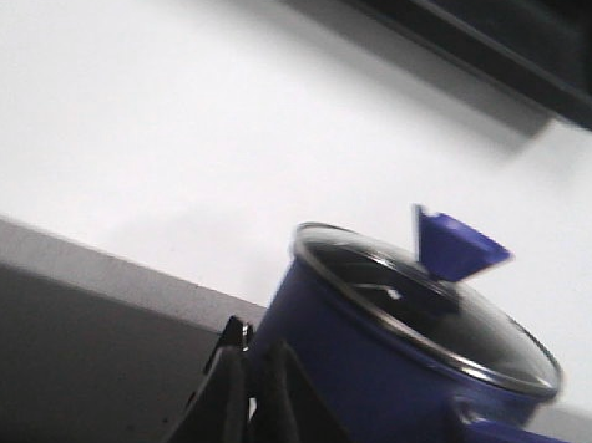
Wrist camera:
[INFO] jaw tips to the pot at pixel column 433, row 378 forward along the gripper's axis (millimetres): 150
[INFO] side offset from the fingertips to the pot (millimetres; positive means right): +86
[INFO] measured fingertip distance to the blue lid knob (millimetres): 243
